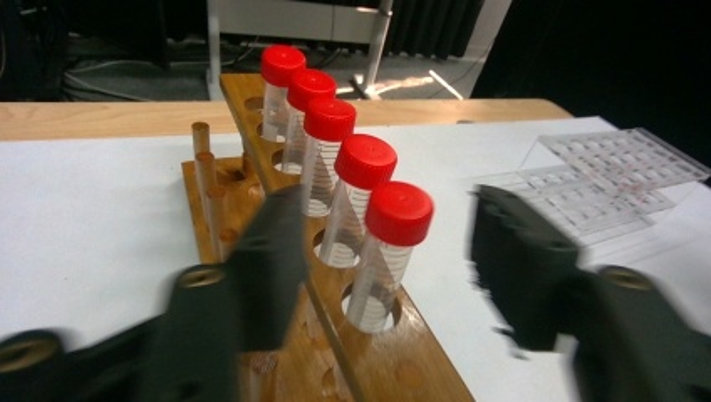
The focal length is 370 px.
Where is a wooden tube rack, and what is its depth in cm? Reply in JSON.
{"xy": [393, 364], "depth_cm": 12.2}
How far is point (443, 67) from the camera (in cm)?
241.1
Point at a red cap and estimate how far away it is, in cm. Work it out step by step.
Pixel: (401, 206)
Opposite edges: (369, 205), (429, 222)
Span in the image = sqrt((429 - 369)^2 + (222 - 205)^2) = 62 px
True span: about 1.8 cm
Depth = focal length * true span / span in the image = 370 * 1.8 / 62 = 10.7 cm
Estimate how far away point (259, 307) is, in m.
0.07
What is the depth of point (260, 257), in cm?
7.2
